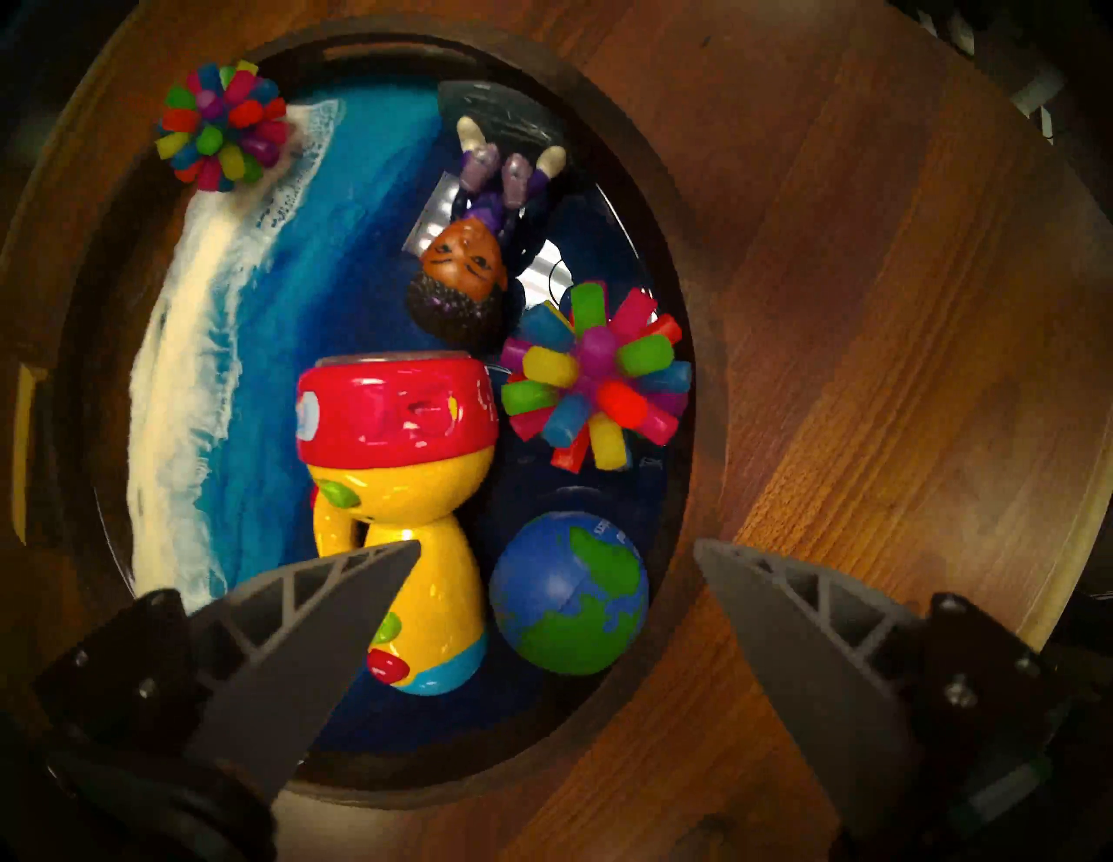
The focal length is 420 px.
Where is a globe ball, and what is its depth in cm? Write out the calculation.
Pixel: (568, 593)
Edges: (518, 654), (621, 531)
Size in pixels = sqrt((621 - 518)**2 + (654 - 531)**2) = 160 px
Real size ~ 6.0 cm
Distance = focal length * real size / size in pixels = 420 * 6.0 / 160 = 15.8 cm
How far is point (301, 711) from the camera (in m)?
0.067
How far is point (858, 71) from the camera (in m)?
0.189
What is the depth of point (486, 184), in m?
0.170
